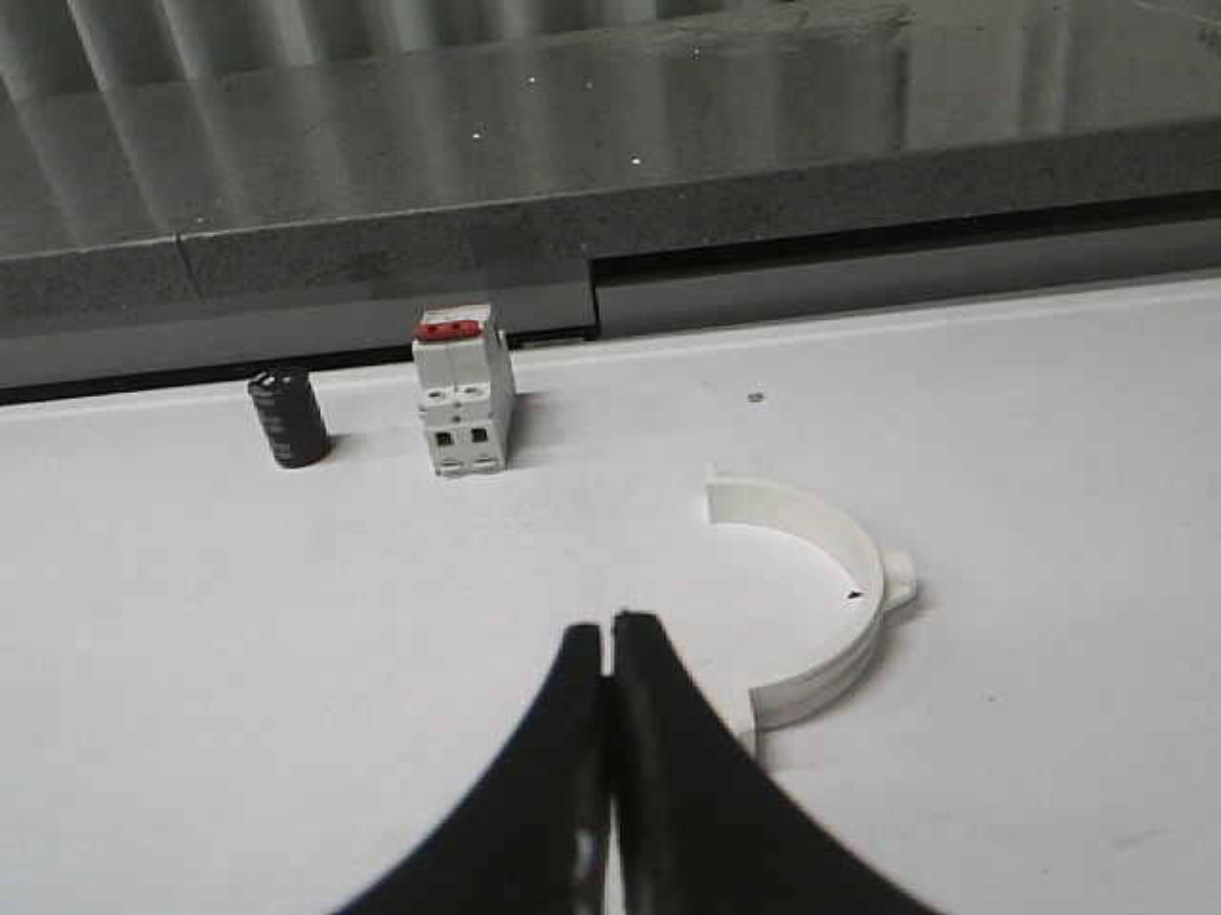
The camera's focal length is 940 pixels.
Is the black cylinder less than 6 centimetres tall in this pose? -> yep
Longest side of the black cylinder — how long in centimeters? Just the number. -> 5.4
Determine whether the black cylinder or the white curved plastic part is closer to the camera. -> white curved plastic part
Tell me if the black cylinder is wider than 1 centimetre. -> yep
